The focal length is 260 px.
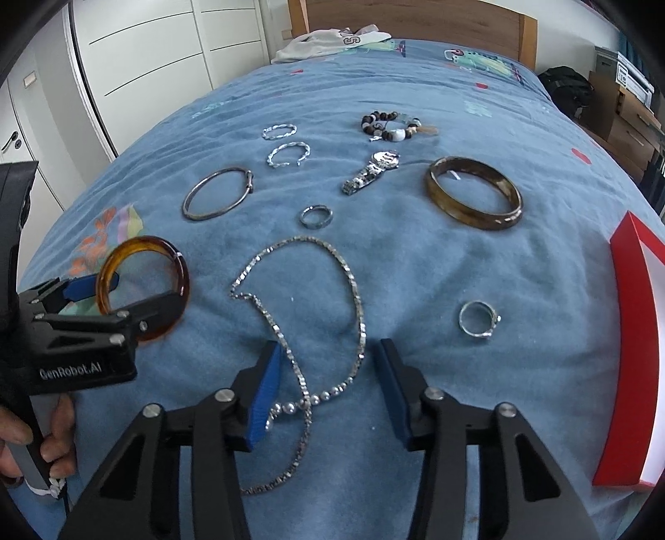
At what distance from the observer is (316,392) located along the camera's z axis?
9.9 cm

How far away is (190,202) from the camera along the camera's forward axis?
197 millimetres

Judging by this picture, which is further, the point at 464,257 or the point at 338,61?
the point at 338,61

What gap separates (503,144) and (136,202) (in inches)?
16.57

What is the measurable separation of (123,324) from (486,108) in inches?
20.63

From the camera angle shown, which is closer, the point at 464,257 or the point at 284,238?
the point at 464,257

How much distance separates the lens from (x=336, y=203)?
0.538 feet

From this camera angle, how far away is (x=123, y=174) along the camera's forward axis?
0.298 meters

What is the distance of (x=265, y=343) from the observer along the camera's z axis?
10.9 centimetres

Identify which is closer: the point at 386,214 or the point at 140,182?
the point at 386,214

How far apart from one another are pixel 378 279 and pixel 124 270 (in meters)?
0.198

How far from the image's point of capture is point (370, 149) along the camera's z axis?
0.656 ft

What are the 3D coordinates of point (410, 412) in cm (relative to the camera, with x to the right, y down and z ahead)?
(2.5, 4.0, 6.7)

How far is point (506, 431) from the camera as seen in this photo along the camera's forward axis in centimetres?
5.0

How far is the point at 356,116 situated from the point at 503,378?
11.25 inches

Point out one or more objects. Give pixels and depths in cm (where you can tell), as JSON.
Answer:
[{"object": "silver chain necklace", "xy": [316, 315]}, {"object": "red box", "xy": [631, 357]}, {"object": "silver bangle", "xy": [218, 193]}, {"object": "watch", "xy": [370, 170], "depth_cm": 18.2}, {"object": "brown bangle", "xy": [474, 193]}, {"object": "beaded bracelet", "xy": [390, 124]}]

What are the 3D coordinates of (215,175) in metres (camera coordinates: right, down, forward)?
(-0.109, -0.100, 0.214)

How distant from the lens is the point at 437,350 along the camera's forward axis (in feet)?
0.327
